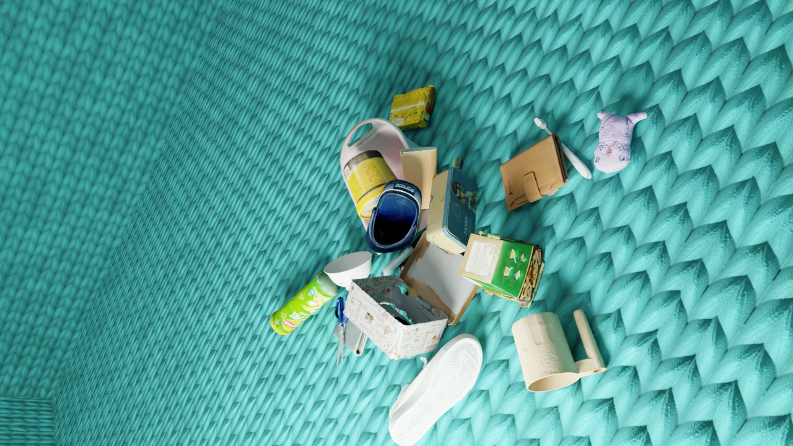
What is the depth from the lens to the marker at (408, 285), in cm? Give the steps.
Edge pixels: (403, 262), (417, 296)
Actual size across the view ≈ 8.1 cm
Size in the image = √((417 − 403)² + (296 − 262)²) = 37 px
Focal length ≈ 570 px
Depth = focal length × actual size ÷ size in the image = 570 × 8.1 ÷ 37 = 124.8 cm
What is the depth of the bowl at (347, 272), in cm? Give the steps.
Edge pixels: (331, 280), (372, 254)
Actual size across the view ≈ 11.5 cm
Size in the image = √((372 − 331)² + (280 − 254)²) = 49 px
Depth = focal length × actual size ÷ size in the image = 570 × 11.5 ÷ 49 = 133.8 cm
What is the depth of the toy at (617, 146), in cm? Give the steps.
Edge pixels: (608, 112), (608, 173)
Actual size across the view ≈ 10.2 cm
Size in the image = 173 − 112 = 61 px
Depth = focal length × actual size ÷ size in the image = 570 × 10.2 ÷ 61 = 95.3 cm
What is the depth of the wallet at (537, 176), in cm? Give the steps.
Edge pixels: (503, 184), (564, 158)
Actual size across the view ≈ 12.3 cm
Size in the image = √((564 − 503)² + (184 − 158)²) = 66 px
Depth = focal length × actual size ÷ size in the image = 570 × 12.3 ÷ 66 = 106.2 cm
